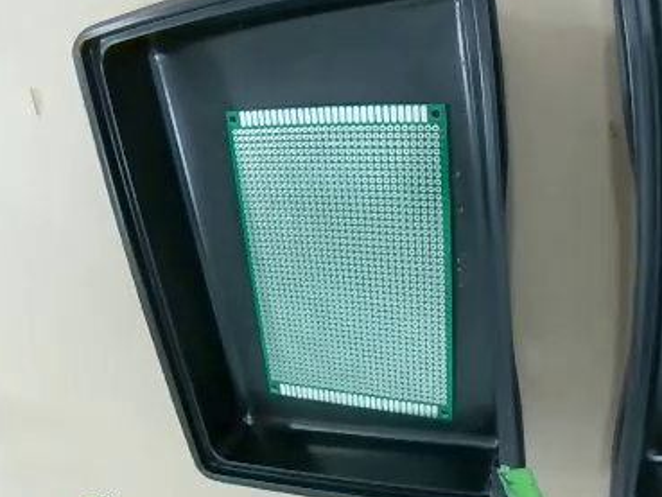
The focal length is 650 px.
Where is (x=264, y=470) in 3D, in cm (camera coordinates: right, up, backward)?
(-2.8, -9.0, -25.3)

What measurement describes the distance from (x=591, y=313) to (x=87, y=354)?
237 mm

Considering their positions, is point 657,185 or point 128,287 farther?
point 128,287

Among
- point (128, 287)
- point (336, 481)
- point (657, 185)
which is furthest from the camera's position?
point (128, 287)

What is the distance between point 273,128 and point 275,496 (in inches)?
6.94

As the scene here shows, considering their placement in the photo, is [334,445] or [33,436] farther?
[33,436]

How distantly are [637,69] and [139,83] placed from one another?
0.162m

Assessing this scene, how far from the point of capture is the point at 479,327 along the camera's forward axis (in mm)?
220

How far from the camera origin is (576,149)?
188 mm

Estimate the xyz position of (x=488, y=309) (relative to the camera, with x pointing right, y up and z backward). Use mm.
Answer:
(54, -20, -216)

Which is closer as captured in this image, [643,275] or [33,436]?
[643,275]

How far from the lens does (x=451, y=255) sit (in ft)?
0.705

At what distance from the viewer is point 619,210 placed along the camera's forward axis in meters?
0.189

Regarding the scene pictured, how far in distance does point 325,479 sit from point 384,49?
0.161m

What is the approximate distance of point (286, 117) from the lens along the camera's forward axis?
220 millimetres

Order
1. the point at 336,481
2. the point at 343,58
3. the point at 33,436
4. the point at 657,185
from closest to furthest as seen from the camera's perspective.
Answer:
the point at 657,185 → the point at 343,58 → the point at 336,481 → the point at 33,436

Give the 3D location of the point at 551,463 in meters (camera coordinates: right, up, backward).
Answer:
(0.086, -0.082, -0.231)

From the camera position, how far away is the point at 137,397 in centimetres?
30.7

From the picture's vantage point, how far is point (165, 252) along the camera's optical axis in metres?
0.234

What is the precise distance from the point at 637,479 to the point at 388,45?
6.35 inches

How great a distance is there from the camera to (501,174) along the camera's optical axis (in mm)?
169

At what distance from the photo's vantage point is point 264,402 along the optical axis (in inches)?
10.63

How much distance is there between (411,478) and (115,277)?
156 mm
